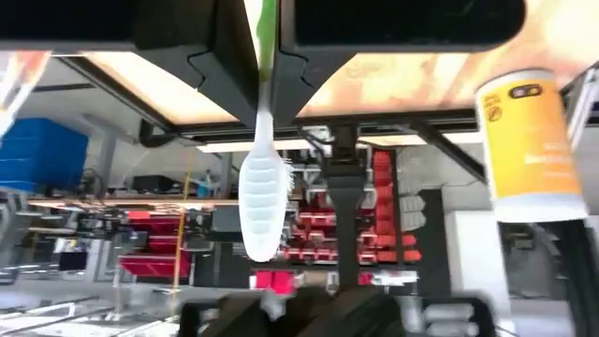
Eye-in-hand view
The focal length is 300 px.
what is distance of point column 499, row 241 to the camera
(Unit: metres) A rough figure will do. ~4.7 m
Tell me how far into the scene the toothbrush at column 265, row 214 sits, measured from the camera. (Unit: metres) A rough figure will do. ~0.1 m
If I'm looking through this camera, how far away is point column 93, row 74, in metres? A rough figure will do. ~0.4 m
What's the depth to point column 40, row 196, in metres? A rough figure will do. ~2.5 m
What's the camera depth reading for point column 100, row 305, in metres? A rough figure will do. ~4.8 m
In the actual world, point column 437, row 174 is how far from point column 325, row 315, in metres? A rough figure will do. ~3.9 m
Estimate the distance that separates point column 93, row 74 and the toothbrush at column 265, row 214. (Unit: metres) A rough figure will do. ~0.5 m
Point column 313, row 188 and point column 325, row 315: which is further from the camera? point column 313, row 188
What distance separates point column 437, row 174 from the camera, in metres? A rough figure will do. ~3.7 m
